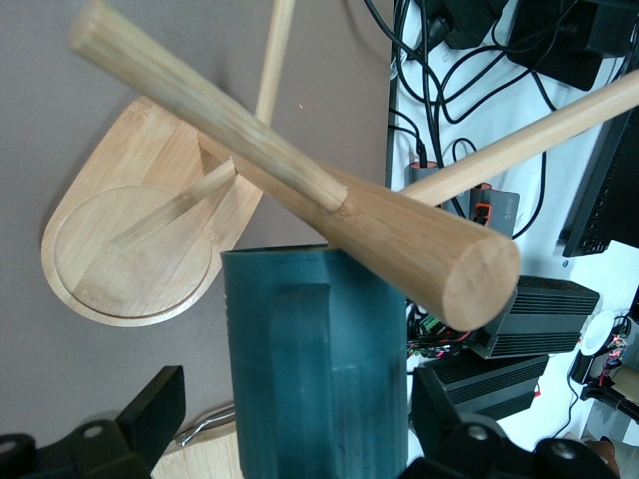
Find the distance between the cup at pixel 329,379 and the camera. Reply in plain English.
The photo places the cup at pixel 329,379 at a depth of 0.127 m.
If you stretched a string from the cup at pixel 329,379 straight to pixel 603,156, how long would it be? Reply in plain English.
Measured in 3D, the distance from the cup at pixel 329,379 to pixel 603,156 is 0.673 m.
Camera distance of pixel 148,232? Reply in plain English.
The estimated depth of pixel 148,232 from the camera is 0.201 m.
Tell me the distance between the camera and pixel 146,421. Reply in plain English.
Pixel 146,421 lies at roughly 0.119 m from the camera.
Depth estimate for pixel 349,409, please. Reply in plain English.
From the look of it, pixel 349,409 is 0.135 m from the camera.
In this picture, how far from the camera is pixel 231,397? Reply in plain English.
The range from the camera to pixel 231,397 is 0.436 m.
